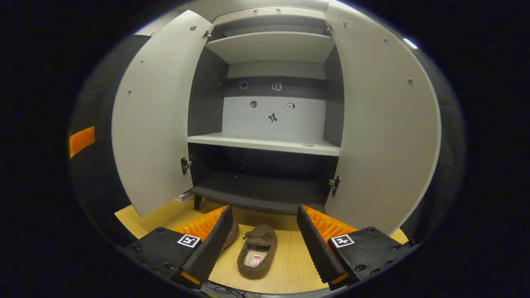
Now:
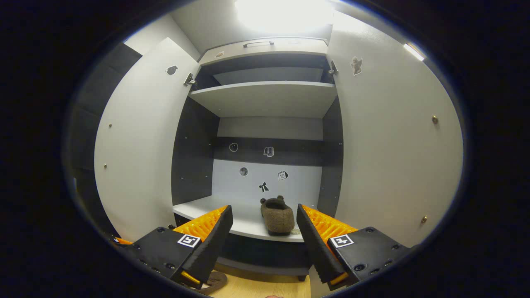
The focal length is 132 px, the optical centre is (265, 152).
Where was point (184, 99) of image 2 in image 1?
[202, 48]
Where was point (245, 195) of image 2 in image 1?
[255, 126]
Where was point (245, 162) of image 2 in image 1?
[254, 96]
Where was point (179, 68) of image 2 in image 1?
[198, 27]
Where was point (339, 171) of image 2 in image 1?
[339, 94]
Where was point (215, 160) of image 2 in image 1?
[225, 98]
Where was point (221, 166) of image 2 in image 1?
[231, 102]
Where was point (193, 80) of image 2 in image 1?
[209, 34]
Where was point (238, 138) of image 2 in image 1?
[247, 78]
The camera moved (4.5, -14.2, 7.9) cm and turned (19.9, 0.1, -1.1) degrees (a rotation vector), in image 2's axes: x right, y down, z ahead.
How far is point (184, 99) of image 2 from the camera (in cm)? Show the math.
Match in image 1: (202, 48)
Lens distortion: too large to triangulate
Depth by eye: about 37.0 cm
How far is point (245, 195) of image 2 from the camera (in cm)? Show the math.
Match in image 1: (255, 126)
Lens distortion: too large to triangulate
Depth by eye: about 59.6 cm
